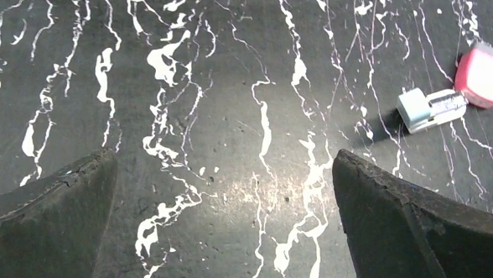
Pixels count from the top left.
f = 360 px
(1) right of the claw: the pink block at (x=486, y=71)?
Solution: yes
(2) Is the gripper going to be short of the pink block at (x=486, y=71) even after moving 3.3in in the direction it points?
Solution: yes
